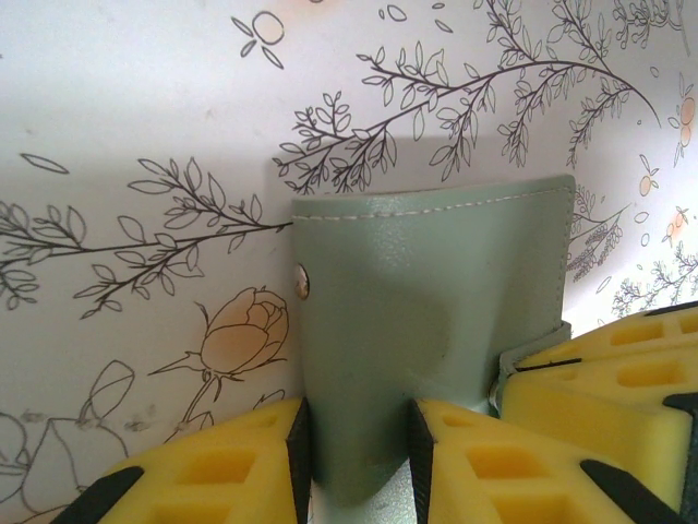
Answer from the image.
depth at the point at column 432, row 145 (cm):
10
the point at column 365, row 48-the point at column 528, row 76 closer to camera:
point at column 365, row 48
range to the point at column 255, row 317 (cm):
9
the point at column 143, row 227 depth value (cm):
7
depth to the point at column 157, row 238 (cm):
7
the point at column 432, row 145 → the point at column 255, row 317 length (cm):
6
